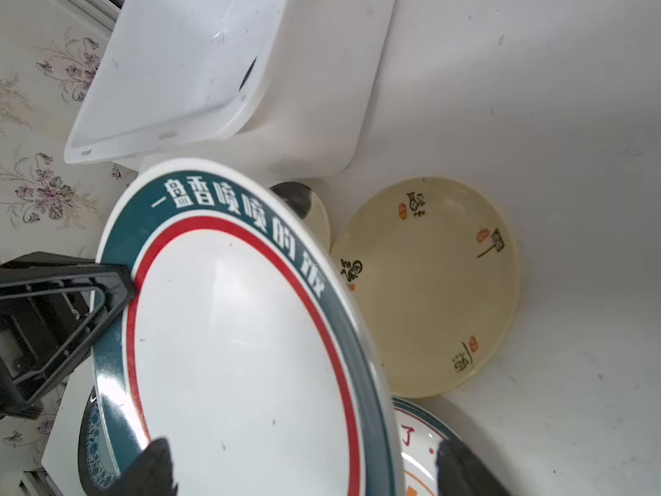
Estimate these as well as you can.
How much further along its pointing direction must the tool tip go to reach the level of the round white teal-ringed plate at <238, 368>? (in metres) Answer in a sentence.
The approach depth from the fingertips to the round white teal-ringed plate at <238, 368> is about 0.059 m.
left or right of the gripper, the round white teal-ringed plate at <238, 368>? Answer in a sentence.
Aligning the TCP with the round white teal-ringed plate at <238, 368> requires a shift to the left.
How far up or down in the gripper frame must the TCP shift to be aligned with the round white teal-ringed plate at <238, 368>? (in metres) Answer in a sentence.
In the gripper's own frame, the vertical correction needed to align with the round white teal-ringed plate at <238, 368> is 0.032 m down.
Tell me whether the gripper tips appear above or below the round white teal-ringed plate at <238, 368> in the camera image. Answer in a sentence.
In the camera image, the gripper tips are below the round white teal-ringed plate at <238, 368>.
